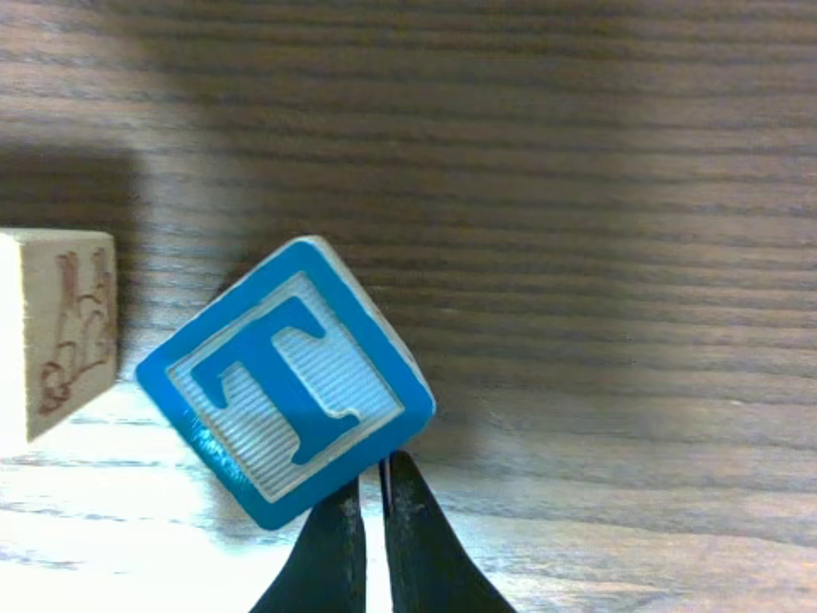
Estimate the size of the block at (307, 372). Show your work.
Actual span: about 3.3 cm
Edge pixels: (202, 457), (380, 314)
Span in pixels = sqrt((380 - 202)^2 + (457 - 314)^2) = 228 px
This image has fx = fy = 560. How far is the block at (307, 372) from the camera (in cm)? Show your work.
Depth = focal length * actual span / span in pixels = 560 * 3.3 / 228 = 8.1 cm
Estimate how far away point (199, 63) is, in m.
0.095
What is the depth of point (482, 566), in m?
0.108
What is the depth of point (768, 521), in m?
0.109
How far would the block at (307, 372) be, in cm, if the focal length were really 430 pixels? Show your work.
Depth = focal length * actual span / span in pixels = 430 * 3.3 / 228 = 6.2 cm
